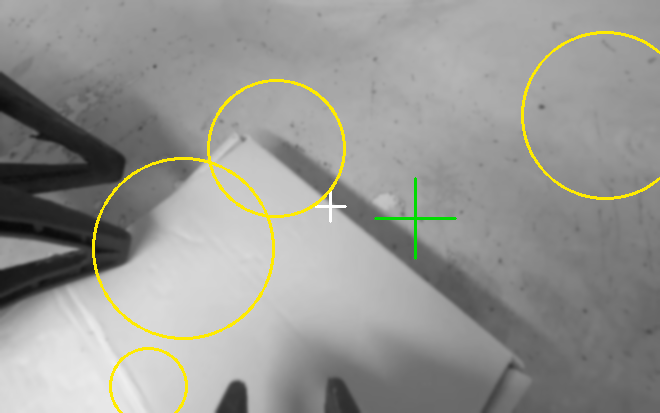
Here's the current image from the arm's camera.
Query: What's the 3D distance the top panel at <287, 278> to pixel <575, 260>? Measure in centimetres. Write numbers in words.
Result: Fourteen centimetres
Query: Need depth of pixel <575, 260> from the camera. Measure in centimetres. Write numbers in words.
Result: Nineteen centimetres
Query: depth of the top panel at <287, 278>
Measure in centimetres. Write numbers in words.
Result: Thirteen centimetres
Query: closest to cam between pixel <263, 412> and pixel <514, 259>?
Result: Pixel <263, 412>
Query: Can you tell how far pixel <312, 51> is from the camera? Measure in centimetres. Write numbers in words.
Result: Twenty-five centimetres
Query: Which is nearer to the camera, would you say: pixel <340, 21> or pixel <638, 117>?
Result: Pixel <638, 117>
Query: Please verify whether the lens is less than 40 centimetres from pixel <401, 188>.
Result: Yes
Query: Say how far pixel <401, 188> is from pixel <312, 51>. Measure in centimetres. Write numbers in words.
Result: Twelve centimetres
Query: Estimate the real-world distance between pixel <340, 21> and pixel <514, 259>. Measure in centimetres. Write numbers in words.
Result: Nineteen centimetres
